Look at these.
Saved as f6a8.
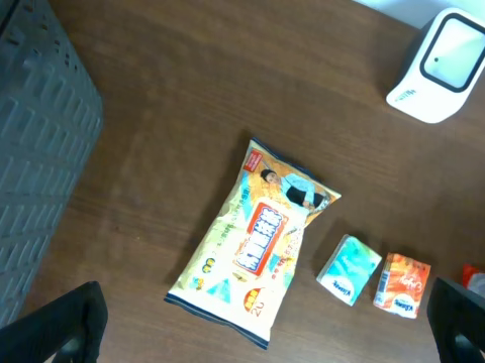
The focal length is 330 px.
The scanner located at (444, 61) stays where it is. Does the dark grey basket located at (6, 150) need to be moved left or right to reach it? Right
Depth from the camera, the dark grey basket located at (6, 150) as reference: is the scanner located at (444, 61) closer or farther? Farther
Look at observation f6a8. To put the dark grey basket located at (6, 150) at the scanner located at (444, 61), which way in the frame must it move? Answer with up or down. Up
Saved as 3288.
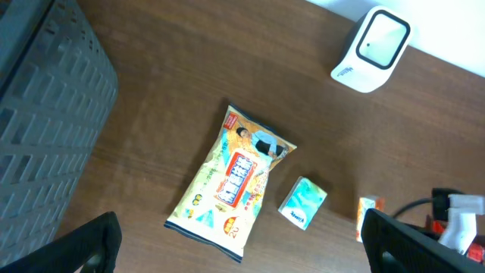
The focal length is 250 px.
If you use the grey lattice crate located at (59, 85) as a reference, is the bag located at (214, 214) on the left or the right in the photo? Right
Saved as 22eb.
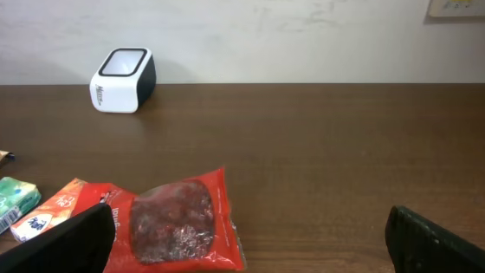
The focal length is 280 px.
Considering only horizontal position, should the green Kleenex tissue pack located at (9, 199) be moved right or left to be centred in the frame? Right
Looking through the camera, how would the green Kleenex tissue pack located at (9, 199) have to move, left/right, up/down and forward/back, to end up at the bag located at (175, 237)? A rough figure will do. 0.19 metres right / 0.02 metres down / 0.05 metres back
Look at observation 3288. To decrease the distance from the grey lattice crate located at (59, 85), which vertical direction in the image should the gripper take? Up
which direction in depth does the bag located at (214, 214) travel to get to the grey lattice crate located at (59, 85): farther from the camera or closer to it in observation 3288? Closer
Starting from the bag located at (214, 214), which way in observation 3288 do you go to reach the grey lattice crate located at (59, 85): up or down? Up
